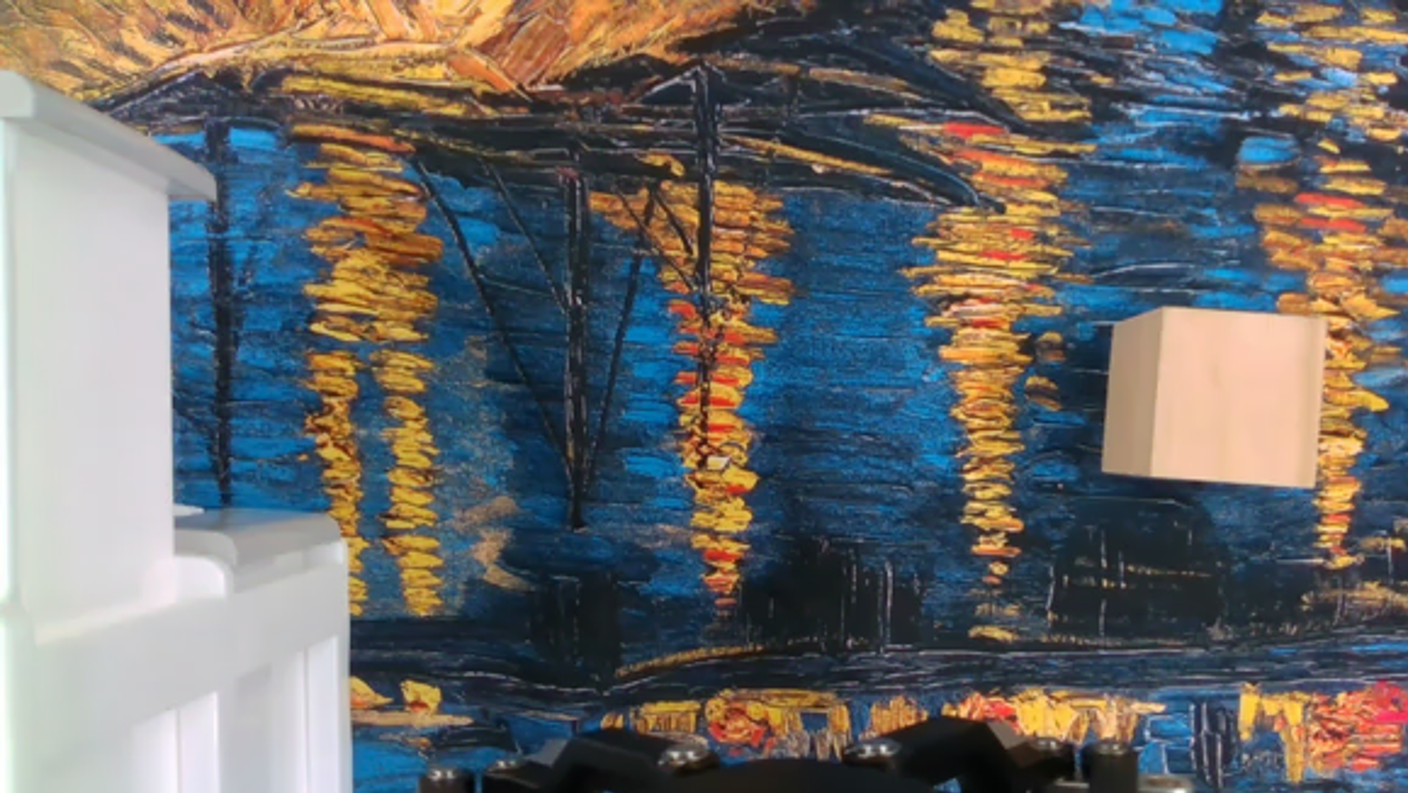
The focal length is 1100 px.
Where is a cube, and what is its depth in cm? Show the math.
Position in the image: (1212, 368)
Endpoints: (1109, 388), (1318, 402)
Span in the image = √((1318 - 1109)² + (402 - 388)²) = 209 px
Real span ≈ 7.5 cm
Depth = focal length × real span / span in the image = 1100 × 7.5 / 209 = 39.5 cm
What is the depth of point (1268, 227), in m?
0.448
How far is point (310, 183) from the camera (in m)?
0.441
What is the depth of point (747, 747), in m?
0.450
